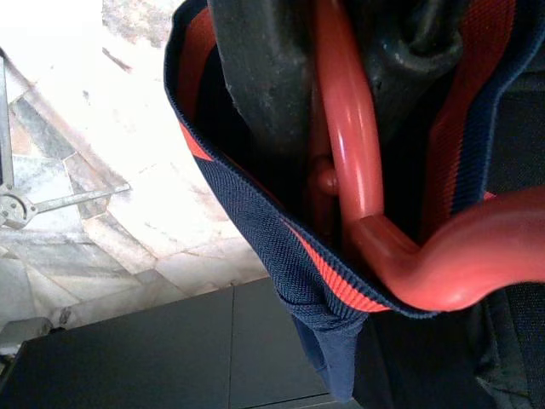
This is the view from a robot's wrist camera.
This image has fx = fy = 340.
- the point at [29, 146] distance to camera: 91 centimetres.
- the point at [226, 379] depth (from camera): 76 centimetres.
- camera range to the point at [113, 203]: 105 centimetres.
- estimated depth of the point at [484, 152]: 6 centimetres.
